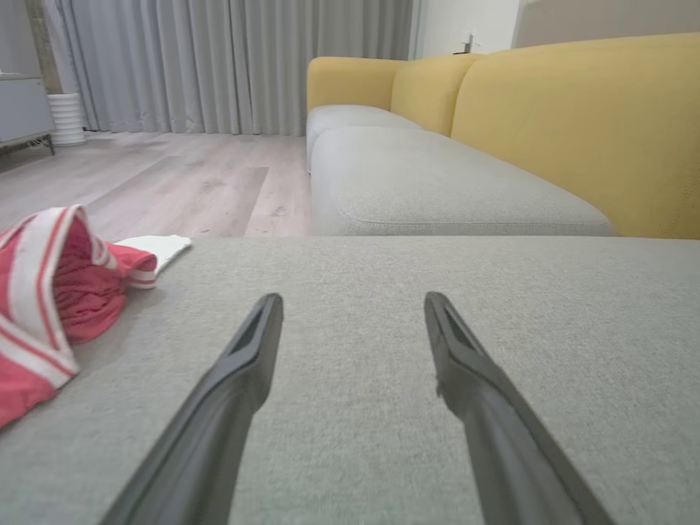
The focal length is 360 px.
Operator: Depth to the spot at (569, 393), please. Answer in metres. Answer in a sentence.
Robot: The spot at (569, 393) is at a depth of 0.21 m.
Operator: Which of the spot at (197, 151) and the spot at (182, 104) is at the greater distance from the camera? Answer in a sentence.
Robot: Between the spot at (197, 151) and the spot at (182, 104), the object deeper in the scene is the spot at (182, 104).
Operator: At what distance from the camera does the spot at (170, 240) appear, in metres? Answer in a sentence.
Robot: The distance from the camera to the spot at (170, 240) is 0.39 m.
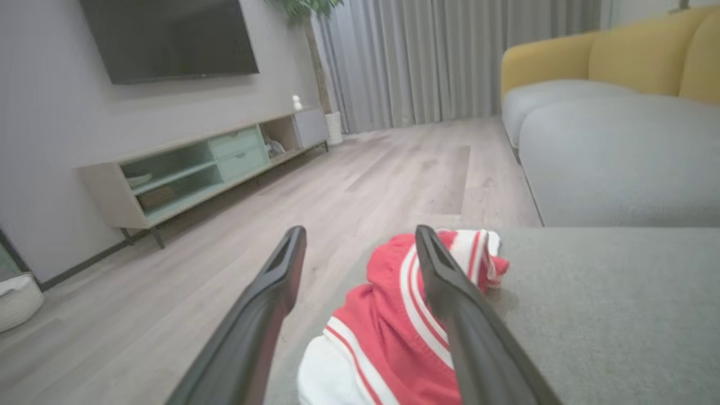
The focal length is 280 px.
Operator: Depth to the spot at (532, 32), please. Answer in metres. Answer in a sentence.
Robot: The spot at (532, 32) is at a depth of 2.79 m.
Operator: Which of the spot at (488, 133) and the spot at (278, 285) is at the greater distance from the camera? Answer in a sentence.
Robot: Between the spot at (488, 133) and the spot at (278, 285), the object deeper in the scene is the spot at (488, 133).
Operator: At what distance from the camera does the spot at (647, 129) appear, in metres? Answer in a sentence.
Robot: The distance from the camera to the spot at (647, 129) is 0.64 m.
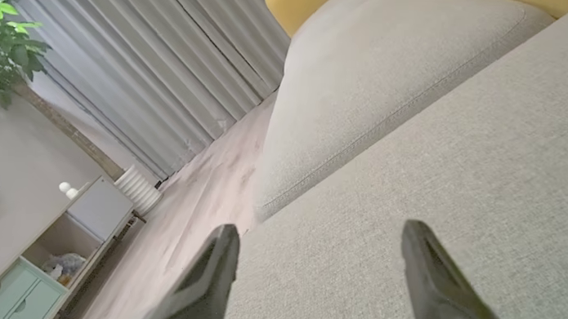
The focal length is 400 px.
Operator: Depth to the spot at (356, 165), please. Answer in metres. Answer in a sentence.
Robot: The spot at (356, 165) is at a depth of 0.43 m.
Operator: Which of the spot at (257, 264) and the spot at (269, 58) is at the greater distance from the camera? Answer in a sentence.
Robot: Between the spot at (257, 264) and the spot at (269, 58), the object deeper in the scene is the spot at (269, 58).
Operator: At what distance from the camera does the spot at (447, 103) appear, in metres? Answer in a sentence.
Robot: The distance from the camera to the spot at (447, 103) is 0.40 m.
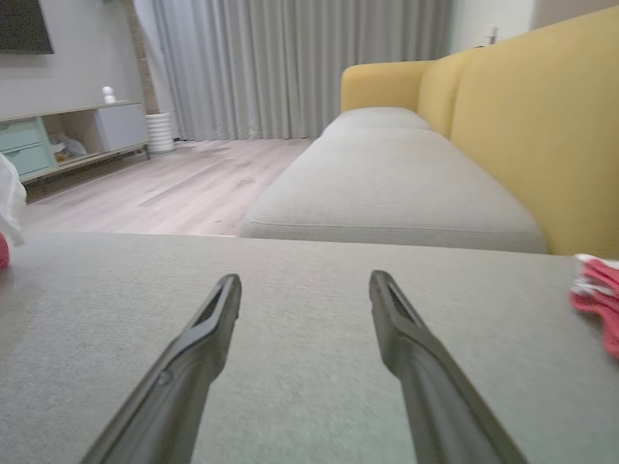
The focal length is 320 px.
Operator: Depth to the spot at (113, 118), please. Answer in metres. Answer in a sentence.
Robot: The spot at (113, 118) is at a depth of 2.50 m.
Operator: Which of the spot at (29, 92) and the spot at (482, 225) is at the greater distance from the camera? Answer in a sentence.
Robot: Between the spot at (29, 92) and the spot at (482, 225), the object deeper in the scene is the spot at (29, 92).
Operator: At what distance from the camera does the spot at (585, 82) appear, in metres? Answer in a sentence.
Robot: The distance from the camera to the spot at (585, 82) is 0.52 m.
